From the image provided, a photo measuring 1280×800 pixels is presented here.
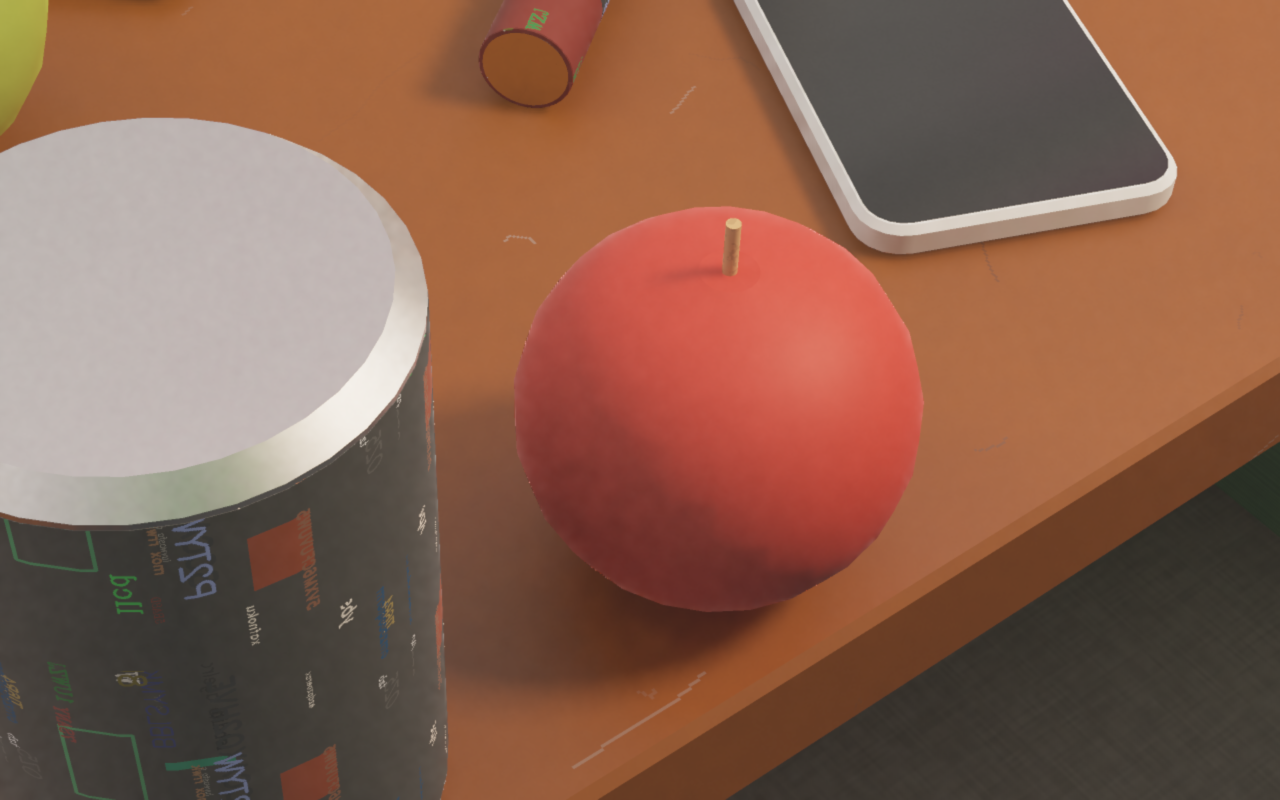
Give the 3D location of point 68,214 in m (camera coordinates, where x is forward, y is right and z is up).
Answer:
(0.296, -0.075, 0.024)

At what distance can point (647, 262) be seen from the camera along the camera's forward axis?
1.193ft

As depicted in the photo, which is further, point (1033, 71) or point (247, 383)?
point (1033, 71)

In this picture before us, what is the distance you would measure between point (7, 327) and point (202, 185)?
3.4 cm

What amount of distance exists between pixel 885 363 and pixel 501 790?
0.305 ft

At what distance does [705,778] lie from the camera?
15.35 inches

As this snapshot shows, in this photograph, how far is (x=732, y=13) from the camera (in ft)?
1.68

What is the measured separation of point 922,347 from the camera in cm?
44.1

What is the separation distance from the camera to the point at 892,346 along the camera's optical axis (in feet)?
1.20

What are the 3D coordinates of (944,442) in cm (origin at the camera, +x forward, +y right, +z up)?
(42.3, 5.7, -0.8)

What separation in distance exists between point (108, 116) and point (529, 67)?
0.296ft

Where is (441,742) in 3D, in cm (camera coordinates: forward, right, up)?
(35.2, -3.1, -5.3)

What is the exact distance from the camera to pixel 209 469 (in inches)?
10.51

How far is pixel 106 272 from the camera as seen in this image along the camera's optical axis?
0.947 feet

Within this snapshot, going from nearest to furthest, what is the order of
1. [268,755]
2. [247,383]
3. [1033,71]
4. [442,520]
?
1. [247,383]
2. [268,755]
3. [442,520]
4. [1033,71]

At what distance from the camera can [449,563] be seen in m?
0.40

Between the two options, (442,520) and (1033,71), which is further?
(1033,71)

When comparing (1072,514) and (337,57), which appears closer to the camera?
(1072,514)

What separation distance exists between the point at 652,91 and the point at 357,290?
0.21 meters

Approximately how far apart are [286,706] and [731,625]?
111 mm

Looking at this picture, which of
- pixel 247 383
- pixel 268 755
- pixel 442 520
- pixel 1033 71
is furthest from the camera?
pixel 1033 71

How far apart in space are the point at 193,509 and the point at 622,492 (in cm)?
10.3

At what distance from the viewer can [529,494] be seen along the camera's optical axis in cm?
41.1
